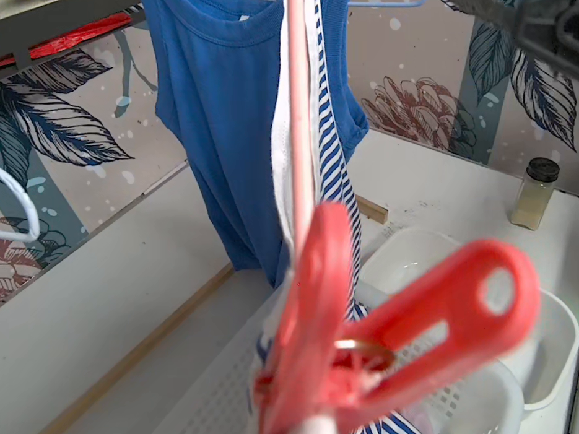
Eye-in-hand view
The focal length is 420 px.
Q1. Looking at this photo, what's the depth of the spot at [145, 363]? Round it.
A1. 56 cm.

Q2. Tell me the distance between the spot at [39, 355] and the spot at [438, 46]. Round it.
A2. 81 cm.

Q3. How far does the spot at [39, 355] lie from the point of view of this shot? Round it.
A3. 58 cm.

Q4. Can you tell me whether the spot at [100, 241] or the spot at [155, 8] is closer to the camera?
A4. The spot at [155, 8].

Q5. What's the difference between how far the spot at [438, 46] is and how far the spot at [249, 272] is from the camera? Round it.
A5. 14 cm.

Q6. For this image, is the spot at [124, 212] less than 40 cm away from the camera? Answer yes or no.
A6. No.

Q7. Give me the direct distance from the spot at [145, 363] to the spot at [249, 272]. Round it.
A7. 18 cm.

